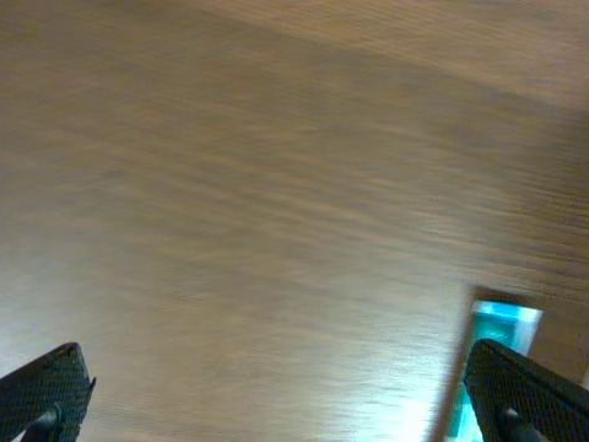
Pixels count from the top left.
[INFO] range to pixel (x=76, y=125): 8 inches.
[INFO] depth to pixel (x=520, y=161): 9 inches.
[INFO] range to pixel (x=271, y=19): 8 inches.
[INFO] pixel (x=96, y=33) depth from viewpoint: 8 inches.
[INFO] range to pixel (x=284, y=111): 8 inches.
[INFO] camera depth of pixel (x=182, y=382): 9 inches.
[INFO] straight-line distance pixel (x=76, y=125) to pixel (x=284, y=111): 4 inches.
